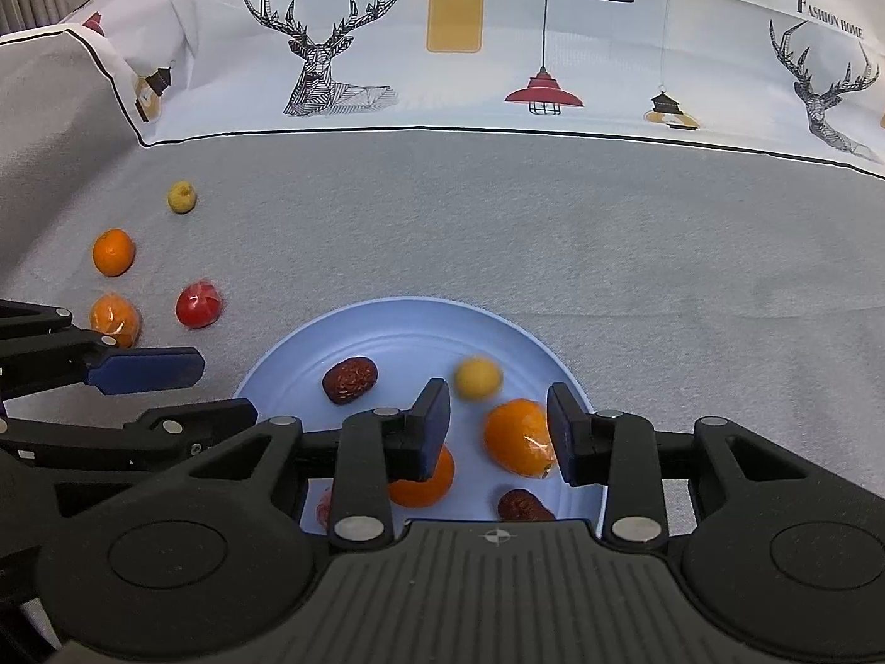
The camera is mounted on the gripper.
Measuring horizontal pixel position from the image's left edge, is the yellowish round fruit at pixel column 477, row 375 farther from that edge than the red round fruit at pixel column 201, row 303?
yes

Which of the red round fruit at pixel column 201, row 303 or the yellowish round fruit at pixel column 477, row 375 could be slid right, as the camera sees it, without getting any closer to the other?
the yellowish round fruit

